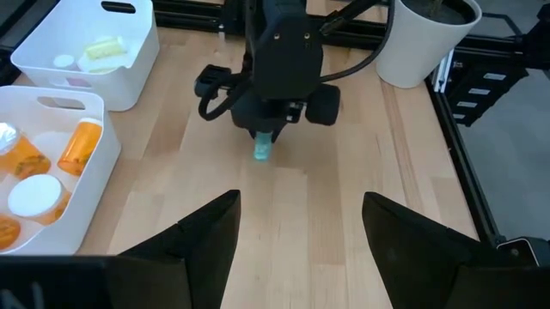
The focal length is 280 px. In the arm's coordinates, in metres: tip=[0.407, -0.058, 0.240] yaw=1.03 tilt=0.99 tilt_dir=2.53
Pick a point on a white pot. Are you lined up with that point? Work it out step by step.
White pot: at (423, 39)
Going straight down, the gripper lands at: (263, 306)
Offset right in the picture ≈ 0.230 m
Offset up in the picture ≈ 0.359 m
Picture right, in the arm's axes = (cos(yaw), sin(yaw)) = (cos(1.03), sin(1.03)) = (0.515, 0.857)
Picture up, in the arm's axes = (-sin(yaw), cos(yaw)) = (-0.857, 0.515)
Move = offset right * picture right + offset up * picture up = 0.230 * (0.515, 0.857) + 0.359 * (-0.857, 0.515) = (-0.189, 0.382) m
Target = tip + move = (0.407, -0.058) + (-0.189, 0.382) = (0.218, 0.324) m
Distance to move = sqrt((-0.189)^2 + 0.382^2) = 0.426 m
Lined up (within 0.02 m)? 0.426 >= 0.02, so no
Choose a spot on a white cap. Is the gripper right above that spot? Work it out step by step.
White cap: at (35, 196)
Going straight down, the gripper lands at: (263, 306)
Offset right in the picture ≈ -0.239 m
Offset up in the picture ≈ 0.083 m
Picture right, in the arm's axes = (cos(yaw), sin(yaw)) = (cos(1.03), sin(1.03)) = (0.515, 0.857)
Picture up, in the arm's axes = (-sin(yaw), cos(yaw)) = (-0.857, 0.515)
Move = offset right * picture right + offset up * picture up = -0.239 * (0.515, 0.857) + 0.083 * (-0.857, 0.515) = (-0.194, -0.162) m
Target = tip + move = (0.407, -0.058) + (-0.194, -0.162) = (0.213, -0.220) m
Distance to move = sqrt((-0.194)^2 + (-0.162)^2) = 0.253 m
Lined up (within 0.02 m)? 0.253 >= 0.02, so no
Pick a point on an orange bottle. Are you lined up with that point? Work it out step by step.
Orange bottle: at (82, 142)
Going straight down, the gripper lands at: (263, 306)
Offset right in the picture ≈ -0.236 m
Offset up in the picture ≈ 0.170 m
Picture right, in the arm's axes = (cos(yaw), sin(yaw)) = (cos(1.03), sin(1.03)) = (0.515, 0.857)
Picture up, in the arm's axes = (-sin(yaw), cos(yaw)) = (-0.857, 0.515)
Move = offset right * picture right + offset up * picture up = -0.236 * (0.515, 0.857) + 0.170 * (-0.857, 0.515) = (-0.267, -0.115) m
Target = tip + move = (0.407, -0.058) + (-0.267, -0.115) = (0.140, -0.173) m
Distance to move = sqrt((-0.267)^2 + (-0.115)^2) = 0.291 m
Lined up (within 0.02 m)? 0.291 >= 0.02, so no
